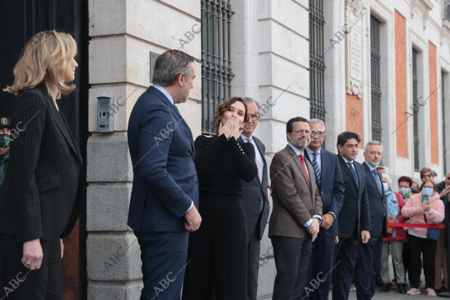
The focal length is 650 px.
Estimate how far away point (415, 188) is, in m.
12.945
